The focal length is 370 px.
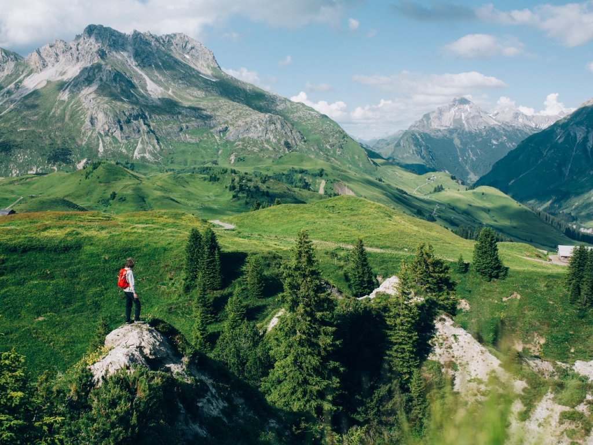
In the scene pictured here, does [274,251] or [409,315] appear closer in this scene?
[409,315]

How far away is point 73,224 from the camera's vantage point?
79688mm

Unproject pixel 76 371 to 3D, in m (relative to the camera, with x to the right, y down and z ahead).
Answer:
(-11.59, 7.86, 19.30)

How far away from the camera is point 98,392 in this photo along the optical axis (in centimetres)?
1784

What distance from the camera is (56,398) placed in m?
16.6

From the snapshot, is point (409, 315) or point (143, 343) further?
point (409, 315)

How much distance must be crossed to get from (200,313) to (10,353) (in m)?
38.8

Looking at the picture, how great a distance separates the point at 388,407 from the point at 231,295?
32776 millimetres

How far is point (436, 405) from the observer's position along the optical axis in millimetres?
5891

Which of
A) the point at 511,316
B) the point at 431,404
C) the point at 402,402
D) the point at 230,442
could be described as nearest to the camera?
the point at 431,404

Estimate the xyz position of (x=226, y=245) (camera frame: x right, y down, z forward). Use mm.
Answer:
(-15335, 5112, 79750)

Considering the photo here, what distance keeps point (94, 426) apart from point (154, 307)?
46829 mm

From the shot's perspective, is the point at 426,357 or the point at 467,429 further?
the point at 426,357

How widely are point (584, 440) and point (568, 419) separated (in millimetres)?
1916

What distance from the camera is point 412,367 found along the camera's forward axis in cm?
4506

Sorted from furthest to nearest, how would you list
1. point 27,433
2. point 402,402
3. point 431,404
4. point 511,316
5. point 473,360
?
point 511,316
point 473,360
point 402,402
point 27,433
point 431,404

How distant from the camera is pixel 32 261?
62438 mm

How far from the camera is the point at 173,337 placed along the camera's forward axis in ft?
86.4

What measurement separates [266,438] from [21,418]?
16.1 m

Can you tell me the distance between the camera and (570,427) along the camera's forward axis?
34.1 metres

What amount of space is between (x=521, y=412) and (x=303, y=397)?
35.2 metres

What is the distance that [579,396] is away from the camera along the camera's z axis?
37625 millimetres

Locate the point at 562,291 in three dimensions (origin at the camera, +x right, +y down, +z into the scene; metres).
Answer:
(47.59, 12.27, 65.44)
